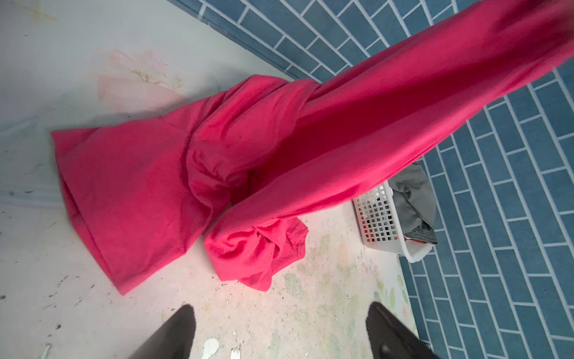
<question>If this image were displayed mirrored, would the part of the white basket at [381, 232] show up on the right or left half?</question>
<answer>left</answer>
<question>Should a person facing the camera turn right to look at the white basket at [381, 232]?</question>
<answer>no</answer>
